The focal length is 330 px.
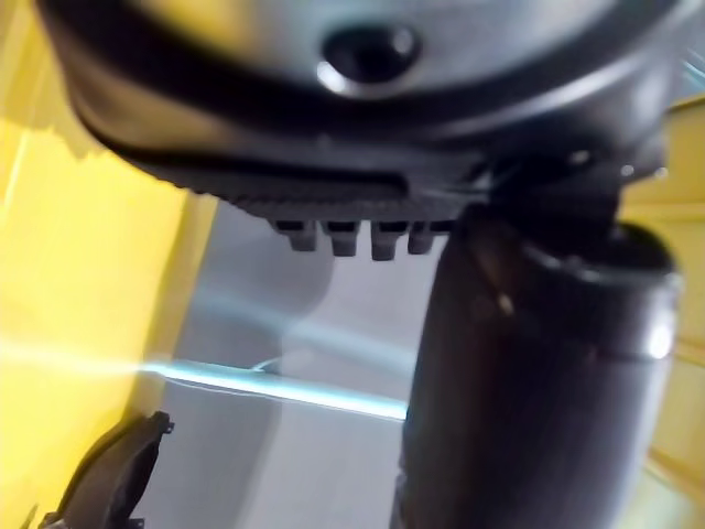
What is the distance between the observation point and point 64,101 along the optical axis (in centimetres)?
16.2

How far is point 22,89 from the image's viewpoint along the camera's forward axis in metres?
0.13

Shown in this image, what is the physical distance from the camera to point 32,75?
0.14m

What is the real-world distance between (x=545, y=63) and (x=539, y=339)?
38mm

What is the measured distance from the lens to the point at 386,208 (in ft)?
0.22

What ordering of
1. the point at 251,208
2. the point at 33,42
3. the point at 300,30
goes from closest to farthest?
the point at 300,30
the point at 251,208
the point at 33,42

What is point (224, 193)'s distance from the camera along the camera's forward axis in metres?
0.06

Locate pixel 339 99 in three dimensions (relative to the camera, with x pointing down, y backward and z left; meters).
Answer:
(-0.026, -0.046, 0.004)

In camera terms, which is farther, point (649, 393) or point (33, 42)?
point (33, 42)

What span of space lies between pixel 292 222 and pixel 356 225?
0.02 meters

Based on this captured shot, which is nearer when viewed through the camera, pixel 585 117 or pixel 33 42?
pixel 585 117

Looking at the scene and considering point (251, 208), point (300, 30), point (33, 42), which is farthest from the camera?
point (33, 42)

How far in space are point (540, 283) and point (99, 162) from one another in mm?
274

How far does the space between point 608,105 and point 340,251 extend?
0.280 feet

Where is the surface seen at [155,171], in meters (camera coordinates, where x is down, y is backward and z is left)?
(-0.019, -0.055, 0.036)

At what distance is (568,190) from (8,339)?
25.3cm

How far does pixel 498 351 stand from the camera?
53 mm

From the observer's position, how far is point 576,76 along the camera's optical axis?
4.4 centimetres

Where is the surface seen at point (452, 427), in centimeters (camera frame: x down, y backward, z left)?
(2.7, -6.1, -1.6)

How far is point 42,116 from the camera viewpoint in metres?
0.15

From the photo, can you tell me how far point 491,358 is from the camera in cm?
5.4

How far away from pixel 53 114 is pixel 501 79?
0.21 m

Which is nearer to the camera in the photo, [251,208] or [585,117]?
[585,117]
